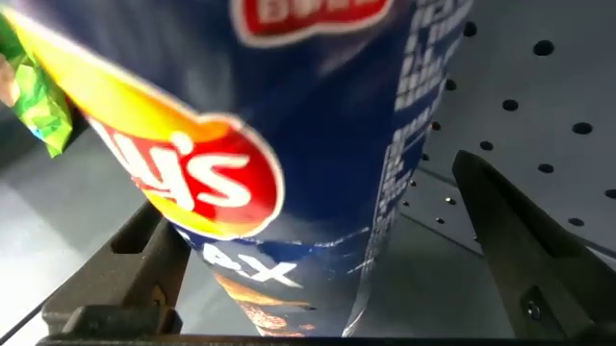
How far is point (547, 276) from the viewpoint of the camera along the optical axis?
72 millimetres

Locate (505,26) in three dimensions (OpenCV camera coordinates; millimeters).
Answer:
(73, -54, 115)

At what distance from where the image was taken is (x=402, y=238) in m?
0.212

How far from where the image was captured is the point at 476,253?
20.1 cm

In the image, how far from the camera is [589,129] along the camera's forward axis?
12.1 cm

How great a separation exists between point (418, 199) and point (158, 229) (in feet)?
0.528

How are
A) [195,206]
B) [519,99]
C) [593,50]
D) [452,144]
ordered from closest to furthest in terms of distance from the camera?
[195,206]
[593,50]
[519,99]
[452,144]

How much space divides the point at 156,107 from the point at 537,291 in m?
0.090

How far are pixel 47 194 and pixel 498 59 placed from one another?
0.316 meters

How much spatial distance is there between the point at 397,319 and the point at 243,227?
0.155 metres

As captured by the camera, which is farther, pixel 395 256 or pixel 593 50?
pixel 395 256

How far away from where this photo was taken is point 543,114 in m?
0.127

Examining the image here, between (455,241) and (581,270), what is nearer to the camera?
(581,270)

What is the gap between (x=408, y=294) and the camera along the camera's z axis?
19.0 cm

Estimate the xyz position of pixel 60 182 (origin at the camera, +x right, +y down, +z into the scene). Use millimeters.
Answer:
(-203, 7, 259)

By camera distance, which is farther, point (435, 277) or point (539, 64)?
point (435, 277)

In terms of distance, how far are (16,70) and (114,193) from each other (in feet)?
0.411

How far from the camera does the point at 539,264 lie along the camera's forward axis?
7.4 cm

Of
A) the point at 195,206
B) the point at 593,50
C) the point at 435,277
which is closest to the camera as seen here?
the point at 195,206

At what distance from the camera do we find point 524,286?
8.0 cm

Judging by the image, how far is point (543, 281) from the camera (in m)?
0.073

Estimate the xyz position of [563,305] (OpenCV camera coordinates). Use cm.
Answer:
(5.5, 2.8, 6.7)

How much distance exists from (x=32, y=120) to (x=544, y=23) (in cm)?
35.1
